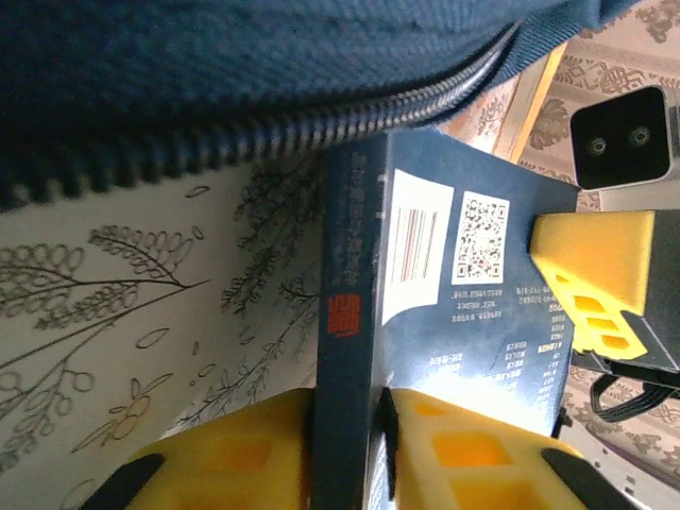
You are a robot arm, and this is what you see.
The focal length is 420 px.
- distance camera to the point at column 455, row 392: 119 millimeters
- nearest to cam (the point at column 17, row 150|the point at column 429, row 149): The point at column 17, row 150
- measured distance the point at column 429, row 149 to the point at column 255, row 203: 40 millimeters
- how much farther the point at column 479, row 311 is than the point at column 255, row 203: 38 millimeters
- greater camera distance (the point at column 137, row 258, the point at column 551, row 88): The point at column 551, row 88
